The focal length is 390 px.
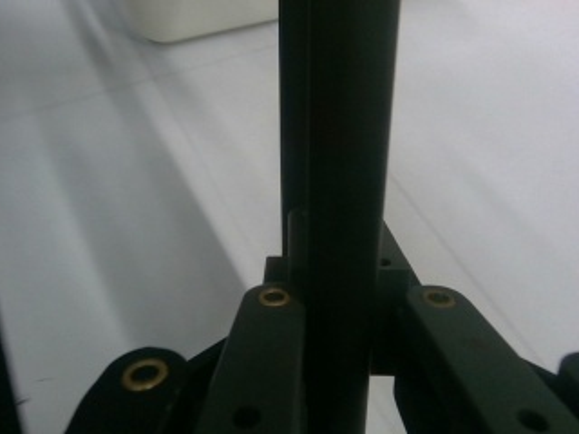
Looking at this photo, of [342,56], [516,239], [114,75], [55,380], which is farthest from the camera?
[114,75]

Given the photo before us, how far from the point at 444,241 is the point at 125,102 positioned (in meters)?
0.200

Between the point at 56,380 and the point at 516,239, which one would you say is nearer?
the point at 56,380

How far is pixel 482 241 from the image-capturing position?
0.212 m

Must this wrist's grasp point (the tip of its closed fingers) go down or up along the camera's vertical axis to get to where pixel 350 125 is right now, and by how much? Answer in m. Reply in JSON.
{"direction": "up", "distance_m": 0.020}

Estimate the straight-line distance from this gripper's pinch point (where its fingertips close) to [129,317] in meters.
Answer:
0.108

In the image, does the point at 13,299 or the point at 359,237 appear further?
the point at 13,299

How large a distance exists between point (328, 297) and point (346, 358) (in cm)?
1.3

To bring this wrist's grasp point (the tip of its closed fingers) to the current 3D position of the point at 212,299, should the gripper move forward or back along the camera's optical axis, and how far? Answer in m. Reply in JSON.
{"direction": "forward", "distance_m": 0.069}

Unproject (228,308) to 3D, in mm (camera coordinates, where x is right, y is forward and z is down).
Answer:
(-27, 180, 42)

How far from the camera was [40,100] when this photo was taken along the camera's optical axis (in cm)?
22.9

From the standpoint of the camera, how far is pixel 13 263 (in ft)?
0.590

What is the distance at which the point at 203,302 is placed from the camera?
18.0cm

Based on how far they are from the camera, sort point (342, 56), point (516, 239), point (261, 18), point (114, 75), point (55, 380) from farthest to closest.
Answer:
point (261, 18), point (114, 75), point (516, 239), point (55, 380), point (342, 56)

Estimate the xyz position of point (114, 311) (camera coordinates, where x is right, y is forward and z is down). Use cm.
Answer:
(-7.7, 17.4, 4.2)

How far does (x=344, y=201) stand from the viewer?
0.064 m

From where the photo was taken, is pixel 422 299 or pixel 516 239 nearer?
pixel 422 299

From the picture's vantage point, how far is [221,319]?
177 millimetres

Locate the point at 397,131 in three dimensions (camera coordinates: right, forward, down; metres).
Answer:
(0.068, 0.247, -0.054)

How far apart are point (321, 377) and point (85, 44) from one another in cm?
26.9

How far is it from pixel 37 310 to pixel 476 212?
0.740 feet

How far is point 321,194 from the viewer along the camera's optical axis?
2.54 inches

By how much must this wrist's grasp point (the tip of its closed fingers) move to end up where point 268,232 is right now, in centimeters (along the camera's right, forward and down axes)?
(-2.1, 8.9, 0.1)

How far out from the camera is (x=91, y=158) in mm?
213

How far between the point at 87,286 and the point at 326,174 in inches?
6.11

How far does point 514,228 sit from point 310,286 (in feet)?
0.633

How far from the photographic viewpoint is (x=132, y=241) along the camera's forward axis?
0.627 feet
